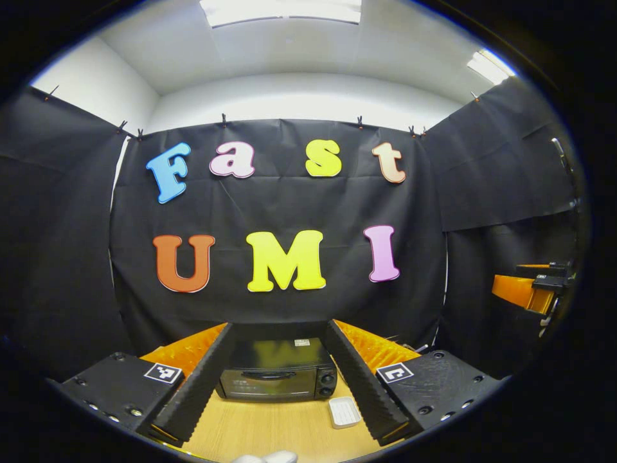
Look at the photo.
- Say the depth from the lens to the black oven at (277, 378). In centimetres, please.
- about 36.7 cm
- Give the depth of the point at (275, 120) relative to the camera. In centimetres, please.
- about 95.6 cm
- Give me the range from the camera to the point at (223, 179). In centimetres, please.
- about 84.9 cm
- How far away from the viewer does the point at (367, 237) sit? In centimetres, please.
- about 91.0 cm
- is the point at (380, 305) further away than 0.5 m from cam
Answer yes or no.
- yes
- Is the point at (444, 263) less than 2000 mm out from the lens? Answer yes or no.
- yes
